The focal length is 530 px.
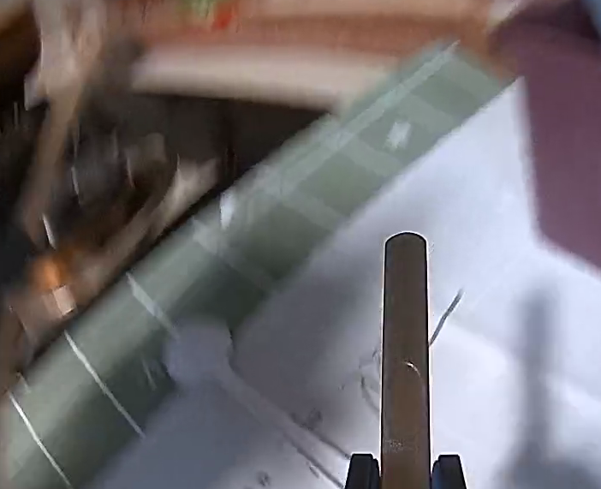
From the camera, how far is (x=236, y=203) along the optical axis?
0.992 ft

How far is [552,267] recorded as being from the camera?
211 mm

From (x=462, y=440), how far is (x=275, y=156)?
22.7cm

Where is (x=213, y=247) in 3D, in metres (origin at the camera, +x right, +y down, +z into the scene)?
(-0.048, 0.001, 0.286)

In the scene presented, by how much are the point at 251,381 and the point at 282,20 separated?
36.6 centimetres

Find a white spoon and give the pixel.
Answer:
(202, 354)

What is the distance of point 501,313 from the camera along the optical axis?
20.5cm

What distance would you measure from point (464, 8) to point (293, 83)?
0.532 feet

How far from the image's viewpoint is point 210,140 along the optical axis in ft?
1.083

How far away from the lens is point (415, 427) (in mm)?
116

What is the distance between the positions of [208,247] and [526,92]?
18.2 cm

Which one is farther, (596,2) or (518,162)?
(518,162)

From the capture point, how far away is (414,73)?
0.337 metres

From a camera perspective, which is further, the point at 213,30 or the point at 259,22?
the point at 213,30

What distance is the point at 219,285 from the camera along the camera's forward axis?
269mm

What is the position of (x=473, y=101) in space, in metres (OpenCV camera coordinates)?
(0.106, -0.095, 0.316)

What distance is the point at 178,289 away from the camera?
0.905 feet

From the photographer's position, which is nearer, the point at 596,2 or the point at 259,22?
the point at 596,2
